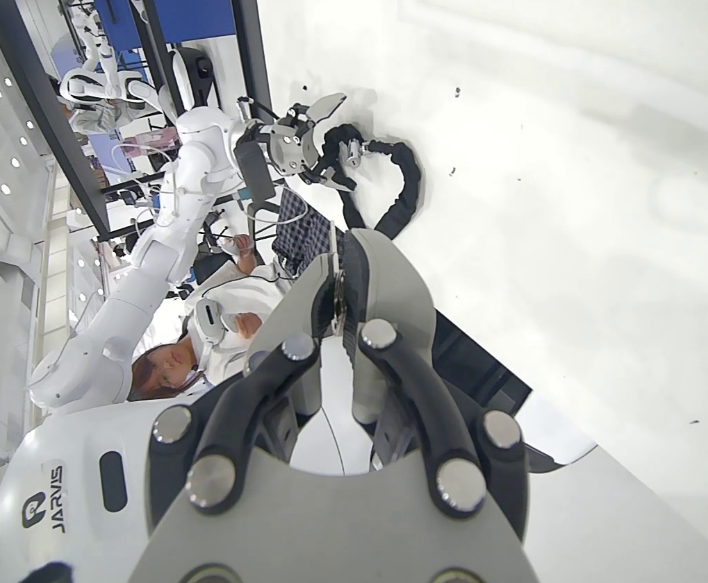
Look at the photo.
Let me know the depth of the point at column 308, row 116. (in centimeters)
41.3 centimeters.

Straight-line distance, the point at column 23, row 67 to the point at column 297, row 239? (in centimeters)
79.9 centimeters.

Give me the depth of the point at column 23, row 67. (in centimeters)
67.0 centimeters.

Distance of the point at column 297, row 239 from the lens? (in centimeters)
99.3 centimeters.

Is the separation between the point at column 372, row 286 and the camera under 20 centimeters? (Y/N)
Y.

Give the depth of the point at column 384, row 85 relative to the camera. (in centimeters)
38.2 centimeters.

